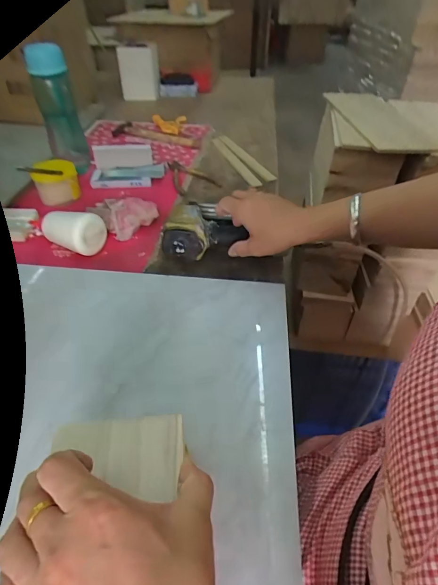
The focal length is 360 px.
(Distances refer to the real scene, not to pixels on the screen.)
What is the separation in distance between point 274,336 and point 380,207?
0.621 feet

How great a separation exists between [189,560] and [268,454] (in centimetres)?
16.1

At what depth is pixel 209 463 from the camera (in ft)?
1.091

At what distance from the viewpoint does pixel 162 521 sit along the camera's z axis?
0.205m

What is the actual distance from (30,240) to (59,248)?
0.066 meters

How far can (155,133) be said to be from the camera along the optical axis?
0.954 meters

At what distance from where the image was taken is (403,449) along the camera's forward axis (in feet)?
0.542

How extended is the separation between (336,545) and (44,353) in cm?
34.4

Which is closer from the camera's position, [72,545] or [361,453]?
[72,545]

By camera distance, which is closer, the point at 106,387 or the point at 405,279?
the point at 106,387

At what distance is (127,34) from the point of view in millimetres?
1198

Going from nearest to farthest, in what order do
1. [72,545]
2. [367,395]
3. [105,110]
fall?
[72,545] < [367,395] < [105,110]

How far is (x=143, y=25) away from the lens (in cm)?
114.7

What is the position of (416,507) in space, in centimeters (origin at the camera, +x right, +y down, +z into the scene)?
(8.2, 8.9, 14.8)

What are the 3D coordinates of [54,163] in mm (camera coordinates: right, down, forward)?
(-316, -247, 689)

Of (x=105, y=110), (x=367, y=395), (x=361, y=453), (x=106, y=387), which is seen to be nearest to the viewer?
(x=361, y=453)

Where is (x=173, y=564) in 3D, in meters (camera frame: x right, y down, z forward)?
(-0.024, 0.140, 0.184)

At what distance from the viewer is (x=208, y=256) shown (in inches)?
21.54

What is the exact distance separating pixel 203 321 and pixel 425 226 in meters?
0.271

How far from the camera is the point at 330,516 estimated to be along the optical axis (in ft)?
1.000

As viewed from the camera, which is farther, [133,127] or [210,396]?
[133,127]

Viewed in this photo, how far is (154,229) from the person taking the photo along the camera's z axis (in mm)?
636

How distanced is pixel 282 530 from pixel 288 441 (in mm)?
77
